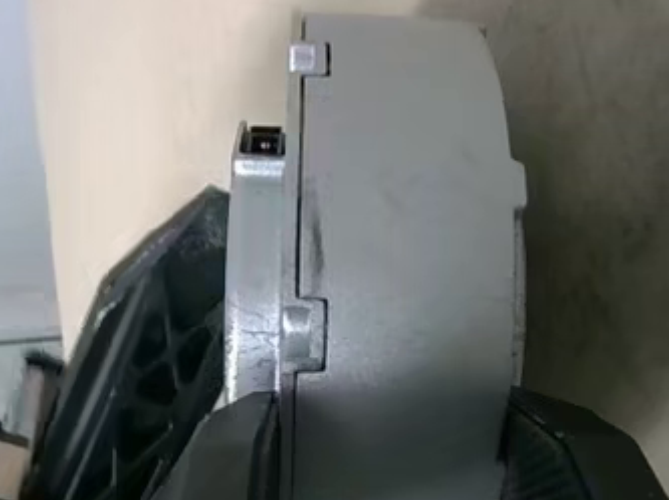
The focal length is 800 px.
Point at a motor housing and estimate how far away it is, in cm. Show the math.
Location: (390, 306)
Opposite edges: (225, 308), (523, 313)
Apparent span = √((523 - 225)² + (313 - 308)²) = 298 px
True span ≈ 3.4 cm
Depth = focal length · true span / apparent span = 800 · 3.4 / 298 = 9.1 cm
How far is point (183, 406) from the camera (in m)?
0.150
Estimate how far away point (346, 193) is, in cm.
8.9
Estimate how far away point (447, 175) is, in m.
0.089
